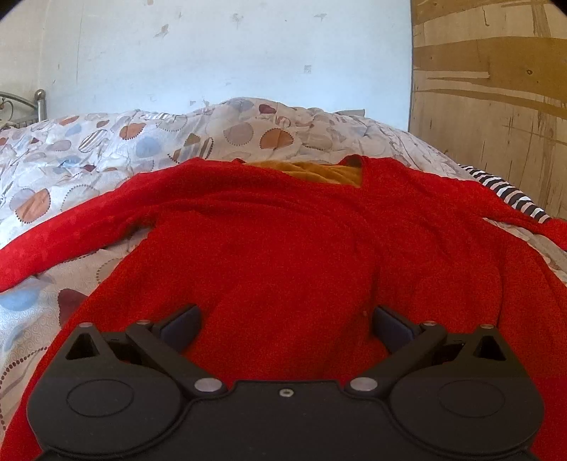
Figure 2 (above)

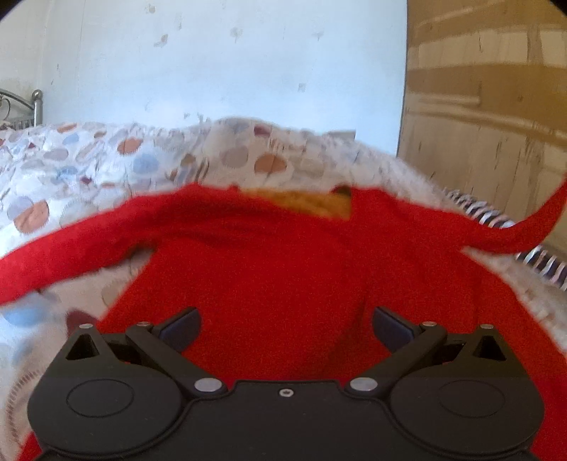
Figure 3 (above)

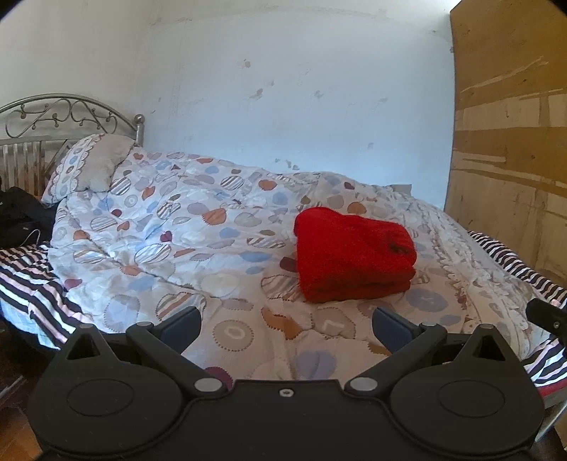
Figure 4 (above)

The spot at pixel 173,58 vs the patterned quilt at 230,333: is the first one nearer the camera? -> No
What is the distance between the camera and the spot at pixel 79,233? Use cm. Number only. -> 58.6
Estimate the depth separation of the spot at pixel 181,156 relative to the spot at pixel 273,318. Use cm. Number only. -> 62.5
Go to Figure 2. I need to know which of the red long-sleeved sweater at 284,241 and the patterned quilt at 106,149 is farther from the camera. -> patterned quilt
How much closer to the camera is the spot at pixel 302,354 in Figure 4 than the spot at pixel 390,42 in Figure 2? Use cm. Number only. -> 78.5
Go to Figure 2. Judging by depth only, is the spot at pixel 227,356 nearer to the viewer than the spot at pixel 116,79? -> Yes
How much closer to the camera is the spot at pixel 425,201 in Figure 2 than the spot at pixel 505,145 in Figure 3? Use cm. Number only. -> 37.1
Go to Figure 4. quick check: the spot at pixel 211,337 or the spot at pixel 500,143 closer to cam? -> spot at pixel 211,337
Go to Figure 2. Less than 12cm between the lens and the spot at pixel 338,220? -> No
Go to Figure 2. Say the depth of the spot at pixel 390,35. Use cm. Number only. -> 106.2
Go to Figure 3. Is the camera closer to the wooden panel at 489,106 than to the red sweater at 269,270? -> No
